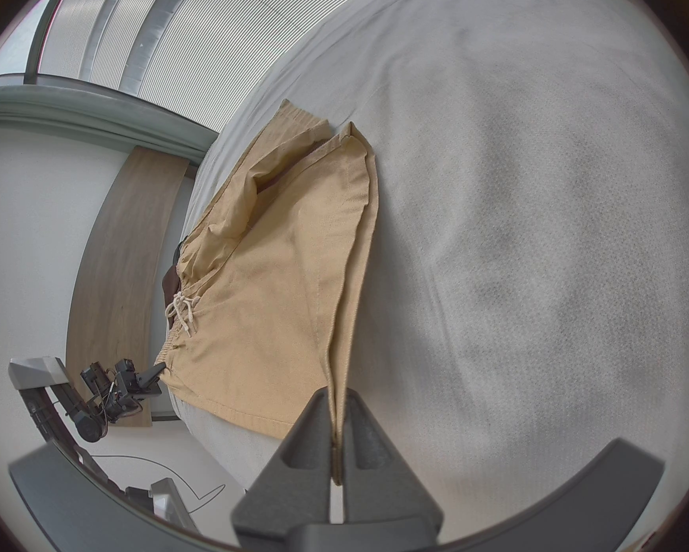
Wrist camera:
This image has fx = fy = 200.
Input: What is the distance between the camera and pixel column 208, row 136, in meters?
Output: 0.936
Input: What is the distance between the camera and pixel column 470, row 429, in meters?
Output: 0.081
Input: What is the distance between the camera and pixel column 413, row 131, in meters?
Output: 0.138
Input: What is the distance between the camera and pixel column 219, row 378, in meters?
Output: 0.223
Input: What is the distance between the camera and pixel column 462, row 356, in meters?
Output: 0.095
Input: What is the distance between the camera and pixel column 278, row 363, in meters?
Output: 0.170
